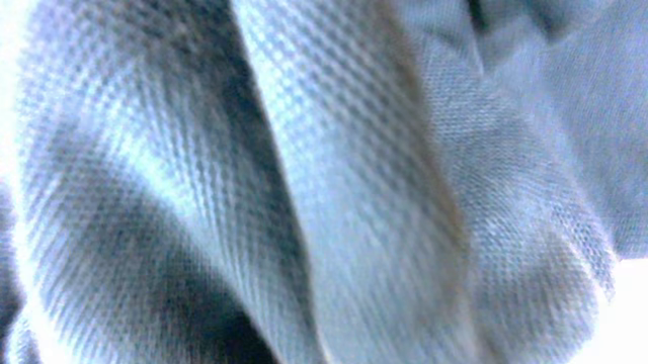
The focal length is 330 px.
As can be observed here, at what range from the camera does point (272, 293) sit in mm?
51

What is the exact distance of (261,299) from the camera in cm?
5.1
